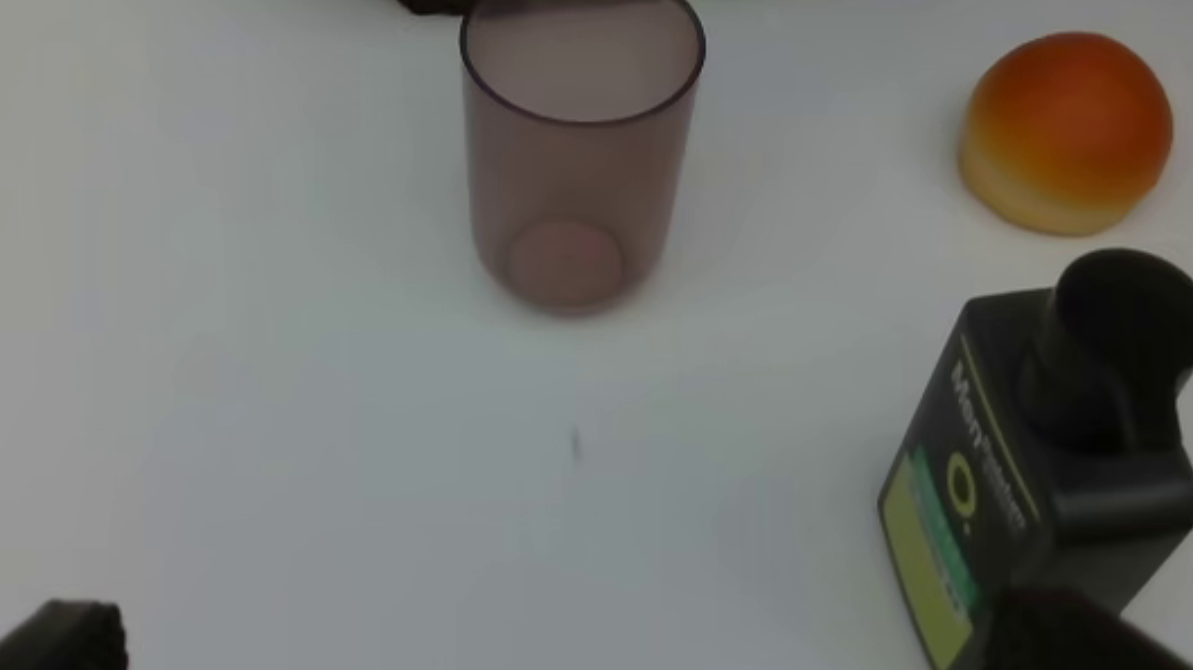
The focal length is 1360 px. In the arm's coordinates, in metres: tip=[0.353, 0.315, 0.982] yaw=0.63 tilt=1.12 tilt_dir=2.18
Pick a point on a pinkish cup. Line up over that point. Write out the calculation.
Pinkish cup: pixel (578, 127)
Going straight down, the gripper lands: below the image
Error right in the image ≈ 0.019 m
Error up in the image ≈ 0.206 m
Image right, in the arm's axes = (cos(yaw), sin(yaw)) = (cos(0.63), sin(0.63)) = (0.808, 0.589)
Image up, in the arm's axes = (-sin(yaw), cos(yaw)) = (-0.589, 0.808)
Move = error right * image right + error up * image up = 0.019 * (0.808, 0.589) + 0.206 * (-0.589, 0.808) = (-0.106, 0.178) m
Target = tip + move = (0.353, 0.315) + (-0.106, 0.178) = (0.247, 0.493) m
Length of the move = sqrt((-0.106)^2 + 0.178^2) = 0.207 m
Lined up to begin with (within 0.02 m)? 0.207 >= 0.02, so no
